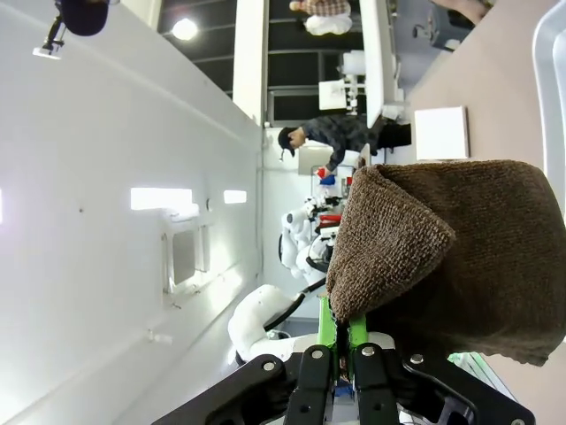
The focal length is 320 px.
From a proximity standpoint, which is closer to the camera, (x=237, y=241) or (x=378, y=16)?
(x=378, y=16)

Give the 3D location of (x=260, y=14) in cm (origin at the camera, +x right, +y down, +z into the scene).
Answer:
(-35.4, -410.4, 549.3)

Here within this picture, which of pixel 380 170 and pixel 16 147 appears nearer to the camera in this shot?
pixel 380 170

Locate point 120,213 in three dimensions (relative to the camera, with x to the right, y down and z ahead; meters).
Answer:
(-1.160, -0.061, 2.189)

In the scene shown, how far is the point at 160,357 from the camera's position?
2.63 metres

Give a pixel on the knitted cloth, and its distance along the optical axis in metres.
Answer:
(460, 257), 0.115 metres

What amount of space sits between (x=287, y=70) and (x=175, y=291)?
5.14 m

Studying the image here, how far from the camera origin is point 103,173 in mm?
1978

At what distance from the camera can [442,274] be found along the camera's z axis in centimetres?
11.9

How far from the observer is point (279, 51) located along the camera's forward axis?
20.080 ft

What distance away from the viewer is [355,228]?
11.9 cm

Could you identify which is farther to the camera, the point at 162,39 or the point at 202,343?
the point at 202,343

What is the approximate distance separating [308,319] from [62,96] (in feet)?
18.39

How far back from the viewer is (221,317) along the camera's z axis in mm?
4203

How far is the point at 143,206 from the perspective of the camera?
2496 millimetres

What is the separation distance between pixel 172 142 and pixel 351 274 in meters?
3.09

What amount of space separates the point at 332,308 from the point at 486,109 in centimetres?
52.9

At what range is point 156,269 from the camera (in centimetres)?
265.5
